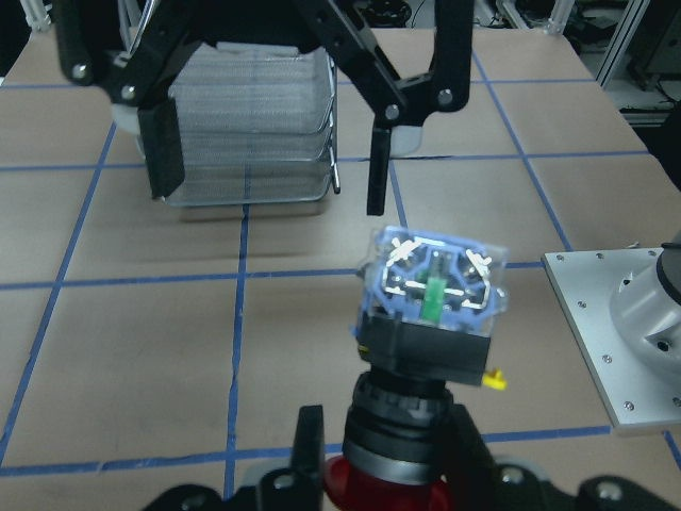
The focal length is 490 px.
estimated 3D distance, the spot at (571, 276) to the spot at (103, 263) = 0.644 meters.
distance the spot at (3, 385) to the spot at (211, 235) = 0.307 meters.
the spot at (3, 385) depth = 0.556 meters.
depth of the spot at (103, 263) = 0.674 meters.
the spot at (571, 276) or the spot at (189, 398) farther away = The spot at (571, 276).
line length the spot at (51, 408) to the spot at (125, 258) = 0.218 meters.
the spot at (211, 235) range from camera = 0.718 meters.
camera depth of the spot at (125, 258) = 0.683 meters.
